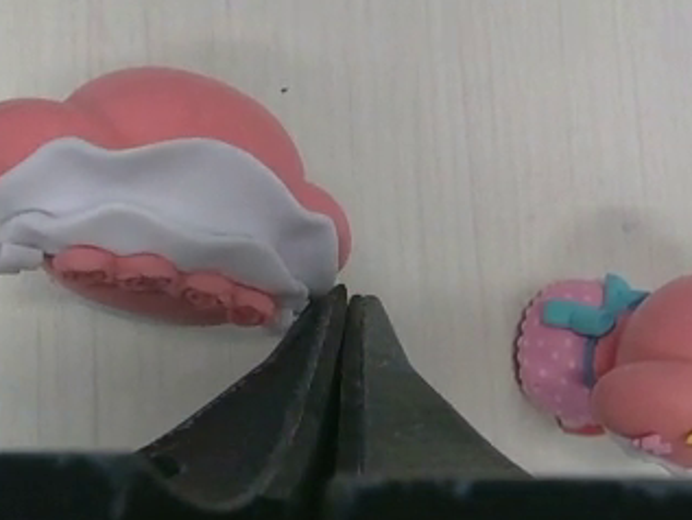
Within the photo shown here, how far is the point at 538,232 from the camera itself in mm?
208

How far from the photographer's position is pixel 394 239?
7.52 inches

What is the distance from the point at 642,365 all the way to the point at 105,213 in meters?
0.10

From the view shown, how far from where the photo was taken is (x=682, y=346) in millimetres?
162

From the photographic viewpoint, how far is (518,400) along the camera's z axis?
0.662ft

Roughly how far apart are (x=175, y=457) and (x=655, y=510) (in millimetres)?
54

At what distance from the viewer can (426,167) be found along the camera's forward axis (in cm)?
19.6

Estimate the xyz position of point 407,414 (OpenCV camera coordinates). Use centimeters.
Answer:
(0.7, 1.6, 9.1)

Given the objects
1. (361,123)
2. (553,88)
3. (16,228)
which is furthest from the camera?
(553,88)

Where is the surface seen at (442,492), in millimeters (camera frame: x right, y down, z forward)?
(4, 9, 33)

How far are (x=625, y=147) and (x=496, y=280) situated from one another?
0.186 ft

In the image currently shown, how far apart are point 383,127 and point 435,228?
0.03 m

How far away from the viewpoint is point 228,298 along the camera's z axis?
0.410 feet

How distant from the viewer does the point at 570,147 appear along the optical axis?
216 mm

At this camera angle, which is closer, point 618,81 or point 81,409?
point 81,409

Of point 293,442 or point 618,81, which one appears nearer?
point 293,442

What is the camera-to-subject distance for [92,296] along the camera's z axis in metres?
0.14

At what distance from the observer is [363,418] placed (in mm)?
89

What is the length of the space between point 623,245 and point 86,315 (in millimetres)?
135

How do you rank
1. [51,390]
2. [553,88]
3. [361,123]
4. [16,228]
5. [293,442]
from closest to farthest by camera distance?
1. [293,442]
2. [16,228]
3. [51,390]
4. [361,123]
5. [553,88]

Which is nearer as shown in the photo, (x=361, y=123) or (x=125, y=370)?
(x=125, y=370)

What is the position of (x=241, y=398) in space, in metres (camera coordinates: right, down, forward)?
(-0.012, 0.015, 0.098)

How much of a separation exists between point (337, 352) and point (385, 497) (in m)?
0.08
